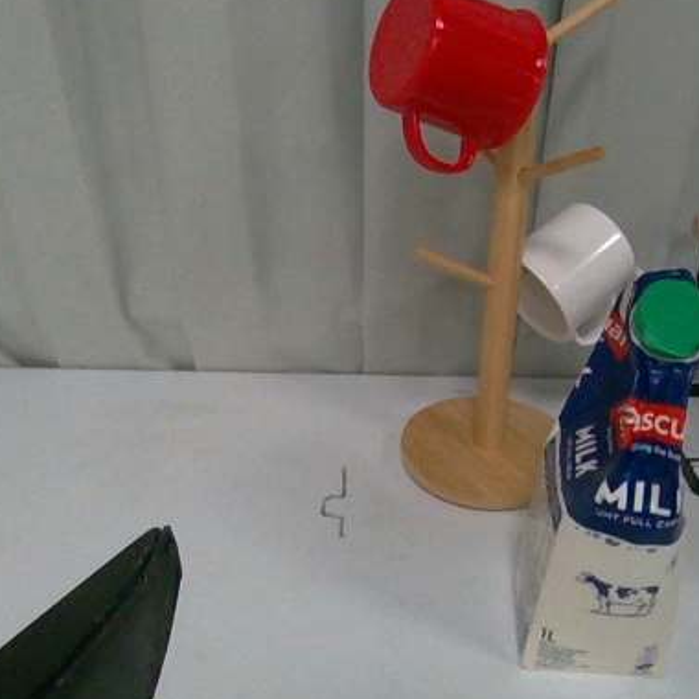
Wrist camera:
would 20 cm of forward travel leave the gripper short of the milk at pixel (620,499)
(A) Yes (B) No
(B)
From the wrist camera, does the milk at pixel (620,499) show up left or right of the gripper?
(A) right (B) left
(A)
